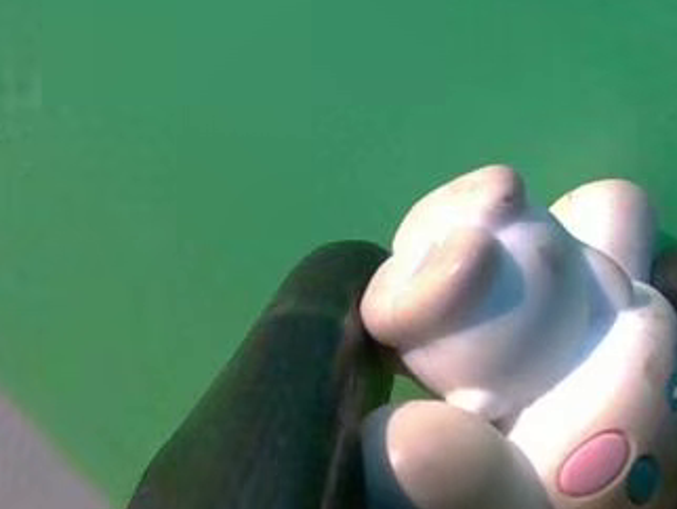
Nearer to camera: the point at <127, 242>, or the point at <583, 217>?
point at <583, 217>
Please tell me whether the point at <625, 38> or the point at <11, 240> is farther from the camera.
point at <11, 240>
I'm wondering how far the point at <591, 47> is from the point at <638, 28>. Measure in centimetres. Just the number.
0.6
